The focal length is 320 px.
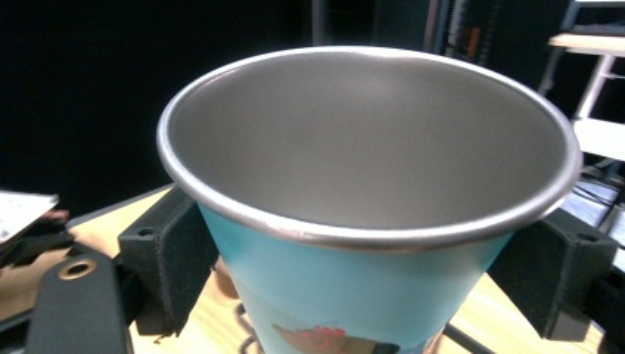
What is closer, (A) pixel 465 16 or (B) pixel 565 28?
(B) pixel 565 28

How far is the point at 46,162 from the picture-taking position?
649 mm

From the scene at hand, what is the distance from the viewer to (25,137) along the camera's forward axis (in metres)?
0.613

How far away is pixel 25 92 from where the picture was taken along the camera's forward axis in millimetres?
596

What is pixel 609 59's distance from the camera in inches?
49.49

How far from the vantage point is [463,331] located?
11.90 inches

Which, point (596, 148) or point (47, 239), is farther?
point (596, 148)

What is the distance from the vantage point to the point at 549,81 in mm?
1423

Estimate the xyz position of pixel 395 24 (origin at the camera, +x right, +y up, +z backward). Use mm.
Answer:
(370, 673, -1410)

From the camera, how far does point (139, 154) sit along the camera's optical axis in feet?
2.577

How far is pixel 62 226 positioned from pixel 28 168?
1.325ft

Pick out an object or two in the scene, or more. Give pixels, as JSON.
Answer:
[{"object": "teal cup", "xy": [354, 294]}]

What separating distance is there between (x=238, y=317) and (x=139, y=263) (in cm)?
28.0

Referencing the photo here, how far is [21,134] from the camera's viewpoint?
608mm

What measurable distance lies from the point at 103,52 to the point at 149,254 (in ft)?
2.551

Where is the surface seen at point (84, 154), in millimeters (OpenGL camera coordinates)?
(-497, 49, -696)

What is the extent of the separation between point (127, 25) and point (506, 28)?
167.3cm
